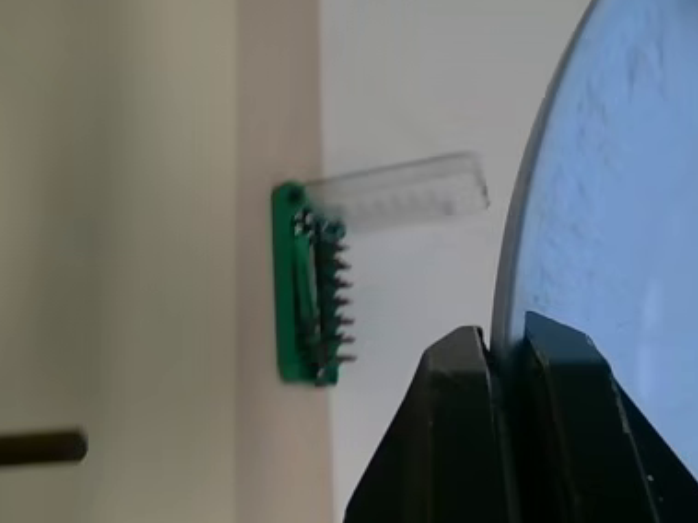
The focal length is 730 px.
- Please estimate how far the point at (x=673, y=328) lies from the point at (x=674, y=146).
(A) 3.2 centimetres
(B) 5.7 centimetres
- A
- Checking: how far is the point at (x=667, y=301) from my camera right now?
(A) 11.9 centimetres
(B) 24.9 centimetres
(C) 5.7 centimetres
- A
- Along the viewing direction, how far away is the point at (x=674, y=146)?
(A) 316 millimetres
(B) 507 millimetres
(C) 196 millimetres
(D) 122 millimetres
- D
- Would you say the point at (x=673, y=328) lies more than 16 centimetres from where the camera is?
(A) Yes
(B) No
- B
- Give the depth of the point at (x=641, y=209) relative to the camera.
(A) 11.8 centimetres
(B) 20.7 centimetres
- A
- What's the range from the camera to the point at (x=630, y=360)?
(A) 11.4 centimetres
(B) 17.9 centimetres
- A
